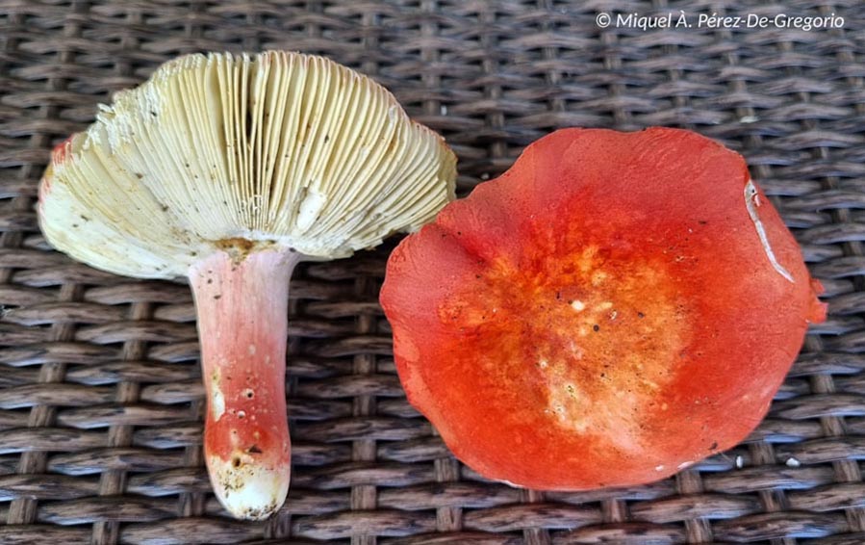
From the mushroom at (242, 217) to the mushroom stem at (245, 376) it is 3.7 cm.
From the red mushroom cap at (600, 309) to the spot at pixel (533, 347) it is 1.7 cm.
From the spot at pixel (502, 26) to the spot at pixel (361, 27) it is 4.3 cm.
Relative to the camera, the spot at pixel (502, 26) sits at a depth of 27.1 cm.
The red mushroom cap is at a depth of 19.2 cm.
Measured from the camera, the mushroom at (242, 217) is 20.2 cm away.
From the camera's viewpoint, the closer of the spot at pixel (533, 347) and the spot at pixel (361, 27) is the spot at pixel (533, 347).
